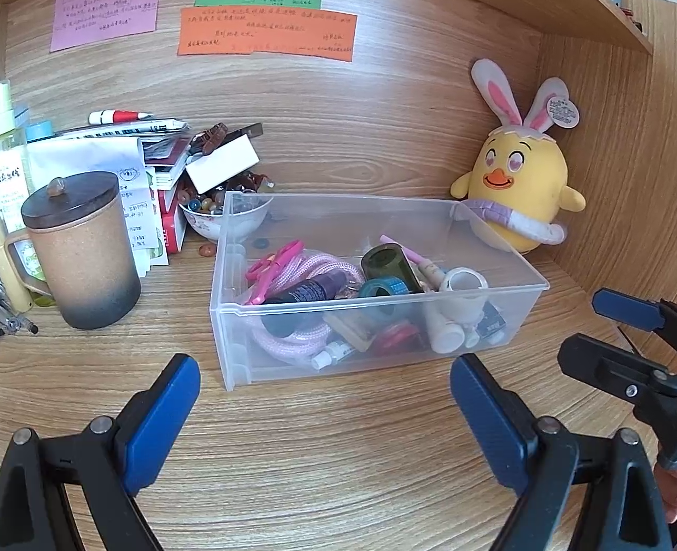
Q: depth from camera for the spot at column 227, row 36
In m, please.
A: Roughly 0.280 m.
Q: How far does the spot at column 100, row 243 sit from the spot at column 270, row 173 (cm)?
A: Roughly 24.8 cm.
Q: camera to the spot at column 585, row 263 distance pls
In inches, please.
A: Roughly 14.6 in.
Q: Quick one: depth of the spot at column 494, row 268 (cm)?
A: Roughly 29.8 cm.
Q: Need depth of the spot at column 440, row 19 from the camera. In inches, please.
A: Roughly 12.6 in.
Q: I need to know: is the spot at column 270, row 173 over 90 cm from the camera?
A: No.
